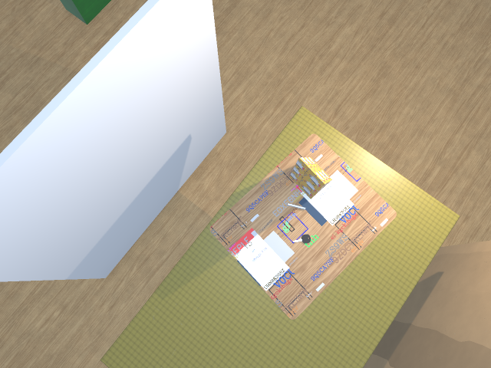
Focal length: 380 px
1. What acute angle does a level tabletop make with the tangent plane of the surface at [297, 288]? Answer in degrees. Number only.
0
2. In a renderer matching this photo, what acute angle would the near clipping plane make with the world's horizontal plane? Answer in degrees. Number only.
13
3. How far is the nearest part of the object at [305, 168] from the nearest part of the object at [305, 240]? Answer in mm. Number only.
101
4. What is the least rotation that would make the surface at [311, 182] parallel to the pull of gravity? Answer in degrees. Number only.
0
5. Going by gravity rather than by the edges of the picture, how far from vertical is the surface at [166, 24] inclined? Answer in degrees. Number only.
0
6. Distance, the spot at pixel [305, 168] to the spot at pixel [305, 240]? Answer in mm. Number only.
234
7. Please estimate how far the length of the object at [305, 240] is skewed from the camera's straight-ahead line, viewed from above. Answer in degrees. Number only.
76
